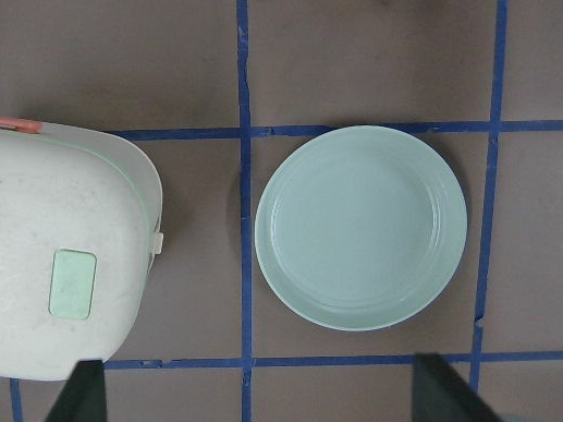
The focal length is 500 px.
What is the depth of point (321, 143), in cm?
46.7
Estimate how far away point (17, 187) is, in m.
0.307
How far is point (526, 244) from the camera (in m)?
0.502
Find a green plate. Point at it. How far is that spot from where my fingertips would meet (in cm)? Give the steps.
Where the fingertips would meet: pixel (256, 370), depth ≈ 16.0 cm
Green plate: pixel (362, 221), depth ≈ 48.9 cm
Forward = object depth − fingertip depth = 48.9 − 16.0 = 32.9 cm
Right of the fingertips ≈ 12.5 cm
Down from the fingertips ≈ -2.0 cm
Total distance = √(forward² + right² + down²) = √(32.9² + 12.5² + (-2.0)²) = 35.3 cm
